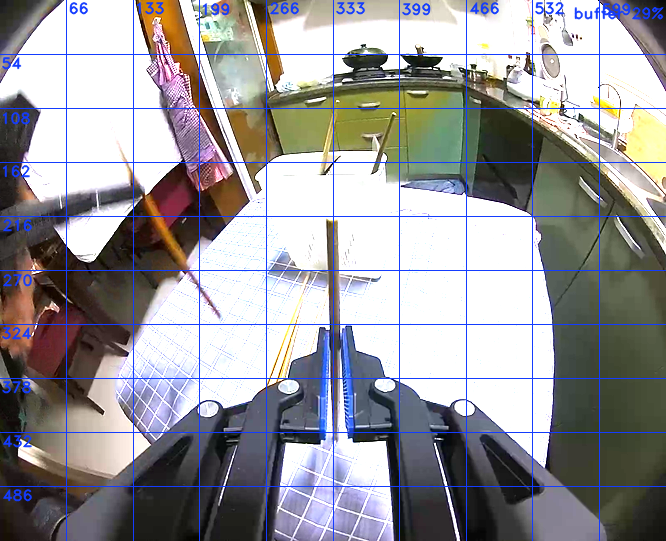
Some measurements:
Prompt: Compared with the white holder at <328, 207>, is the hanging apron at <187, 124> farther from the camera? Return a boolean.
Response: True

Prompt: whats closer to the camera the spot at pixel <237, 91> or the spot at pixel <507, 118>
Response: The spot at pixel <507, 118>

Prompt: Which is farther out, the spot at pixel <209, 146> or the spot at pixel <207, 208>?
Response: The spot at pixel <207, 208>

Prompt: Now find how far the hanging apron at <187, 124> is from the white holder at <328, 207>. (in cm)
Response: 115.5 cm

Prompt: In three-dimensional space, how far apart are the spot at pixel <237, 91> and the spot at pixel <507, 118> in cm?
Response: 137.8 cm

